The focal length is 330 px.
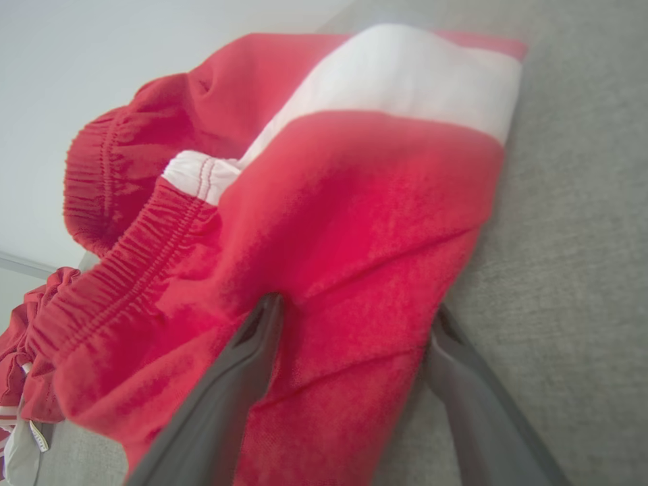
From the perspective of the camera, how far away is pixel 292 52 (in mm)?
126

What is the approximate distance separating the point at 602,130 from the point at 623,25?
0.039 m

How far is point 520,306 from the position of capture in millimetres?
79

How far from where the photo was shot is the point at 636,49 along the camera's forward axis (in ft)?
0.288

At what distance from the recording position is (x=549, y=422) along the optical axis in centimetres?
6.5

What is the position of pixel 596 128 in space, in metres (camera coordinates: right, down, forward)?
(0.074, -0.031, 0.086)

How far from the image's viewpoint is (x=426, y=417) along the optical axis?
0.082 meters

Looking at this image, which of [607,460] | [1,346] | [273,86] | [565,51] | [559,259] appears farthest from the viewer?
[1,346]

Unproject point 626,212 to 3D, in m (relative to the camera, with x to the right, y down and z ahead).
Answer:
(0.071, -0.007, 0.073)

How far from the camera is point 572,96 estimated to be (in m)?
0.095

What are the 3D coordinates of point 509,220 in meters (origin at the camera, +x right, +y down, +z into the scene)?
(0.052, -0.006, 0.091)

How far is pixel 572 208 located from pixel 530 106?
0.132ft

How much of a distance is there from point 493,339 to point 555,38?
0.102 meters

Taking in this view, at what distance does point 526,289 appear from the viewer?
0.080 metres

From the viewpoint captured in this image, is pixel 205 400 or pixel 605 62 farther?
pixel 605 62

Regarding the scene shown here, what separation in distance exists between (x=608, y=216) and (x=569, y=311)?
25 millimetres

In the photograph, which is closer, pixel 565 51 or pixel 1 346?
pixel 565 51

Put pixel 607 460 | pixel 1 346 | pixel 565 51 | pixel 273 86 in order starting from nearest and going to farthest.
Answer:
pixel 607 460 → pixel 565 51 → pixel 273 86 → pixel 1 346

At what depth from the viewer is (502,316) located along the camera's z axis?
8.1cm

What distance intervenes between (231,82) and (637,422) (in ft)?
0.495

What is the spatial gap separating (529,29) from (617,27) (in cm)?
3.0

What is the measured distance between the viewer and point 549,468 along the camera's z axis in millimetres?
49
